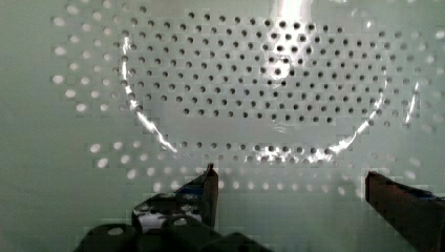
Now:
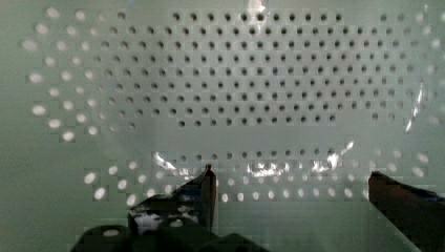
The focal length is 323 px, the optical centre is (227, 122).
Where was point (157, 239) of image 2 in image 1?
on the gripper
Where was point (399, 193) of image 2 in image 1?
on the gripper
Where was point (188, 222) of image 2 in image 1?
on the gripper
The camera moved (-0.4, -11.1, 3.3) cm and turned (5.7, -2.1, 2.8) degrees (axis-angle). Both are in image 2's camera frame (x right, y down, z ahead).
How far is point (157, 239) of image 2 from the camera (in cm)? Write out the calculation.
In image 1: it moves with the camera, so can't triangulate
Depth ≈ 10.2 cm
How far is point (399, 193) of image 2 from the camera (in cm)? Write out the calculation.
In image 1: it moves with the camera, so can't triangulate
Depth ≈ 14.1 cm
